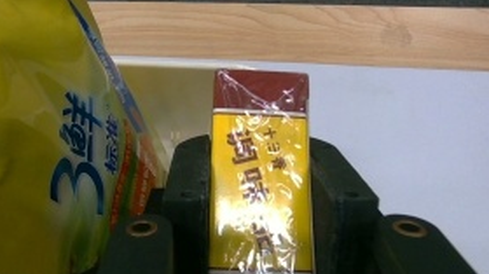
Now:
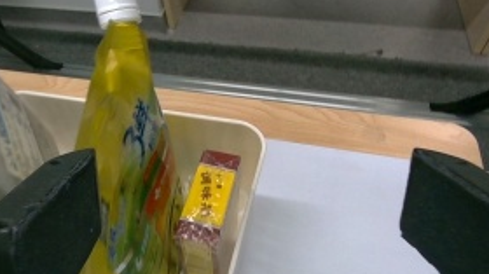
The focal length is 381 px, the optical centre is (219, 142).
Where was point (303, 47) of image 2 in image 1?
out of view
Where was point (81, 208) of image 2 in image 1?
on the gripper
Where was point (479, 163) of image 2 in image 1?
out of view
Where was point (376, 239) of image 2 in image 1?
[418, 184]
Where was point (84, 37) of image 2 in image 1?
out of view
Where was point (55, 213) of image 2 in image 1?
on the gripper
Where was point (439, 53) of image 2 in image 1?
out of view
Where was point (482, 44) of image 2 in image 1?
out of view
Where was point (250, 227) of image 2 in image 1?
hidden
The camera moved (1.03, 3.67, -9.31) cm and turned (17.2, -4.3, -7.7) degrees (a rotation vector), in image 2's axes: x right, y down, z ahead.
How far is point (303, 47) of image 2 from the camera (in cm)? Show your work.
Match in image 1: out of view, so can't triangulate
Depth ≈ 141.4 cm
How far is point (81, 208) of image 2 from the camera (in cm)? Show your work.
Match in image 1: it moves with the camera, so can't triangulate
Depth ≈ 8.5 cm
